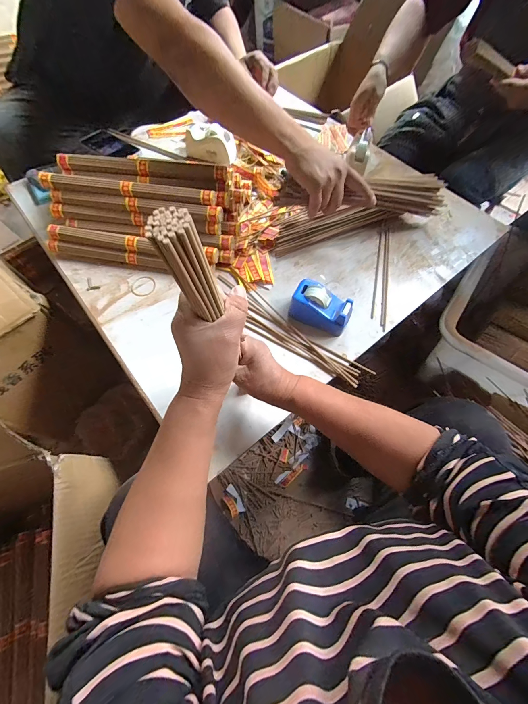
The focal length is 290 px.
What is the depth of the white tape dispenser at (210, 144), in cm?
69.5
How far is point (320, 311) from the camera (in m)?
0.467
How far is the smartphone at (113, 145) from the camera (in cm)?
72.2
